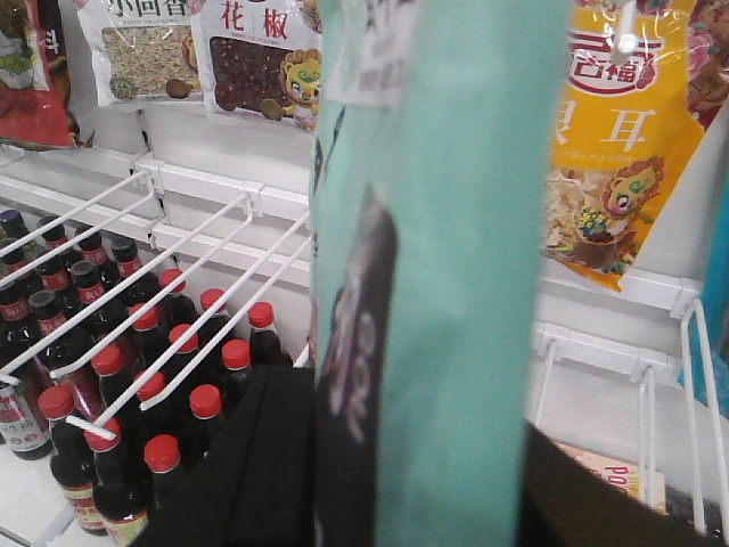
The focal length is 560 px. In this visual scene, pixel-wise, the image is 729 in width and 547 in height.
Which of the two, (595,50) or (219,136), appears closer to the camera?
(595,50)

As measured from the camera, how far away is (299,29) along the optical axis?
1.547 feet

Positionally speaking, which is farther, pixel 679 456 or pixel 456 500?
pixel 679 456

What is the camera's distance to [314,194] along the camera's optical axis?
0.124m

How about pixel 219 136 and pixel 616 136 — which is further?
pixel 219 136

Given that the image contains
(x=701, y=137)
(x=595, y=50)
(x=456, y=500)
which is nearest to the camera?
(x=456, y=500)

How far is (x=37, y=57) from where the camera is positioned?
56.7cm

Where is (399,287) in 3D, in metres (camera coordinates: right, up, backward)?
(0.004, -0.003, -0.063)

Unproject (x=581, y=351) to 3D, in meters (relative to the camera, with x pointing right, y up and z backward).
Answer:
(0.231, -0.100, -0.595)

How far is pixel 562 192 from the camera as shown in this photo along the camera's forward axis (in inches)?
17.66

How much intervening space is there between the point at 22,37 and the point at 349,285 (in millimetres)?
622

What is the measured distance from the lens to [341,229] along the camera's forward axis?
0.298 feet

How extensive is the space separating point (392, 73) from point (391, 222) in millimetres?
20

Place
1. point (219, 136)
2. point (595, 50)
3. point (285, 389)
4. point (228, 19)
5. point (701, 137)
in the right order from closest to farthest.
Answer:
point (285, 389)
point (595, 50)
point (701, 137)
point (228, 19)
point (219, 136)

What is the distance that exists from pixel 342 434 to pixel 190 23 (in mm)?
520

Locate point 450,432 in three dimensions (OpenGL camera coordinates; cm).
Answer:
(0.9, -1.9, -6.1)

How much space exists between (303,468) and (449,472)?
1.04 inches

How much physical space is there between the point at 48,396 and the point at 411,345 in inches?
24.76

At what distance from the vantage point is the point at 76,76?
0.616 meters

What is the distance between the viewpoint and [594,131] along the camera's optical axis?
413 millimetres

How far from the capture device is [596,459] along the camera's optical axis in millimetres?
700

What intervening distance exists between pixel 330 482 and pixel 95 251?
83.3cm

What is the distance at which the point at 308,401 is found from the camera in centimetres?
9.7
